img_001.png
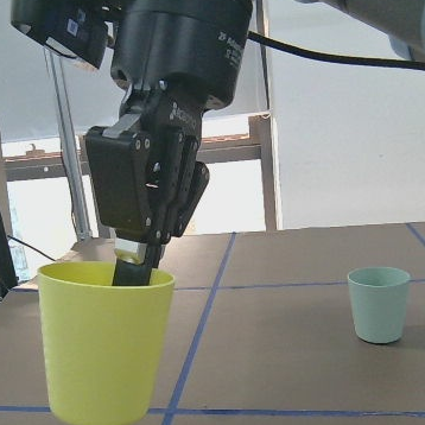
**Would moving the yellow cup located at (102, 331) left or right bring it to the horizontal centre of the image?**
right

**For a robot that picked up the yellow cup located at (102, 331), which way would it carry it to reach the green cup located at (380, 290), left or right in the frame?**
right

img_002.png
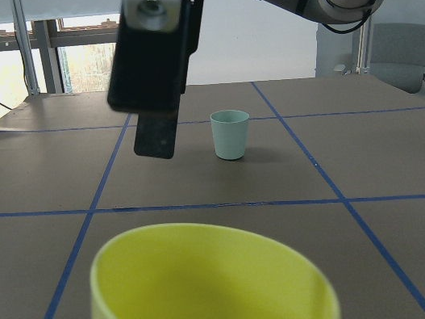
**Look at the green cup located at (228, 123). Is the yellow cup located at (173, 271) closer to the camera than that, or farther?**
closer

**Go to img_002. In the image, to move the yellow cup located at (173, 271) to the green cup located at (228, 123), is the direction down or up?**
up

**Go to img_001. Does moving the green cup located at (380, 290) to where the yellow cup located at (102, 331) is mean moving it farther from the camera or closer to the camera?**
closer

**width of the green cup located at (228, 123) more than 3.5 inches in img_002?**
no

